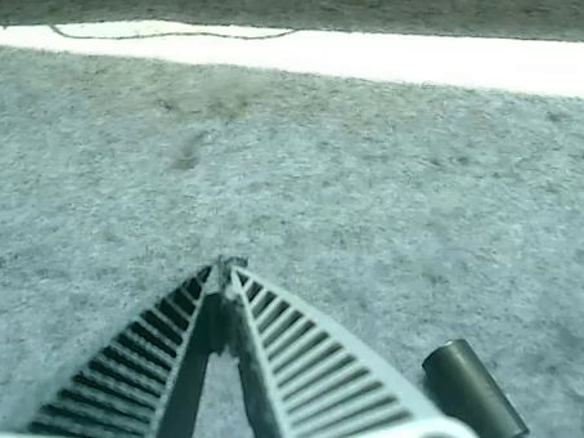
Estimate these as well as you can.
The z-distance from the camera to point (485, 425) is 8 inches.
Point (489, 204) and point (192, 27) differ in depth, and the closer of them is point (489, 204).
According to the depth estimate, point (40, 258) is 10 inches from the camera.
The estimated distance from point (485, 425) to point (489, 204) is 4 inches.
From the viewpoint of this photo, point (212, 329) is 5 inches away.
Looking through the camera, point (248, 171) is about 11 inches away.
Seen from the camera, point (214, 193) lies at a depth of 10 inches.
